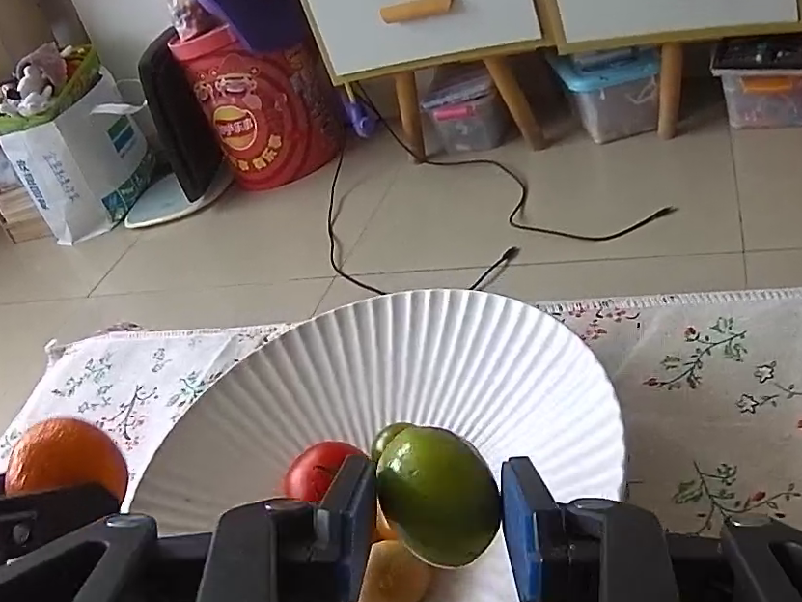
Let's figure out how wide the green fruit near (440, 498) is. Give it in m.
about 0.021 m
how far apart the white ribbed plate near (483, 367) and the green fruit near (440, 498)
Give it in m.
about 0.175 m
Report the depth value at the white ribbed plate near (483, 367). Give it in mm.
about 302 mm
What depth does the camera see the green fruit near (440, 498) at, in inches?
about 5.0 in
